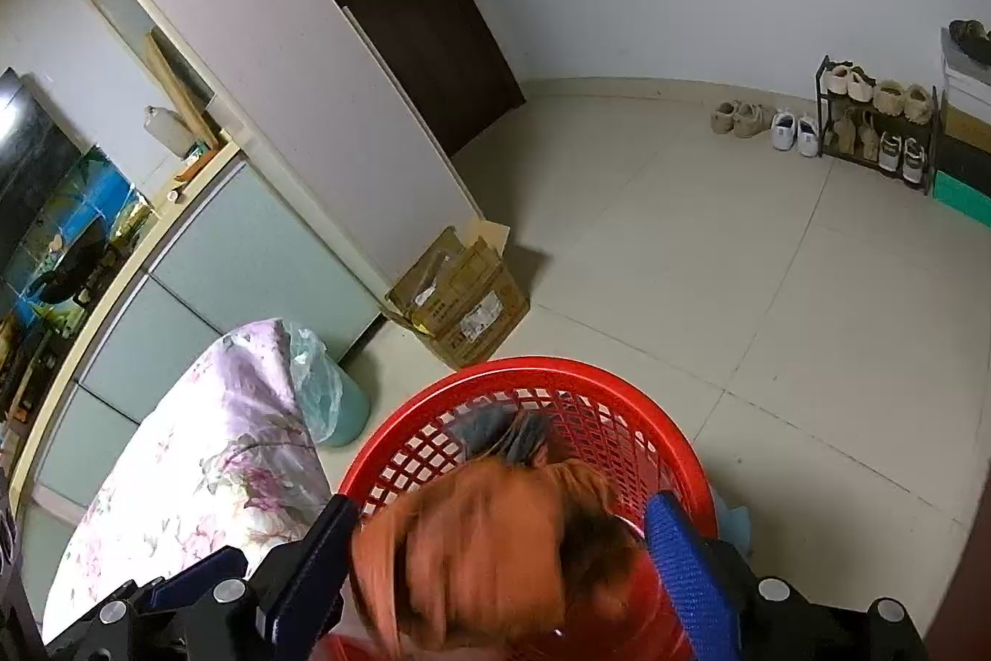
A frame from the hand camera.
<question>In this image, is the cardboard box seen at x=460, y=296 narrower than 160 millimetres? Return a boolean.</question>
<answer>False</answer>
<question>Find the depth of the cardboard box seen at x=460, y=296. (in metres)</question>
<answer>I'd say 1.036 metres.</answer>
